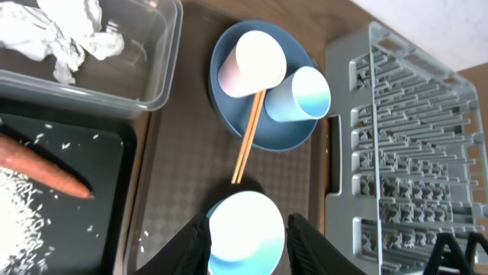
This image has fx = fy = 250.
(1) Robot, how far are your fingertips from the plate at (280,137)? Measure in cm.
Solution: about 31.5 cm
(2) What forward distance along the gripper's axis separates the fingertips from the brown tray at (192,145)? Measure in cm.
Solution: about 23.4 cm
(3) To grab the brown tray, do I steer left or right?
Solution: left
(4) sideways offset the small orange carrot vs gripper
Measure in cm.
Solution: 21.5 cm left
(5) how far ahead along the gripper direction is the small orange carrot
Measure in cm.
Solution: about 13.0 cm
(6) what's the side-to-side gap from the fingers to the light blue cup at (285,99)
Measure in cm.
Solution: 5.8 cm right
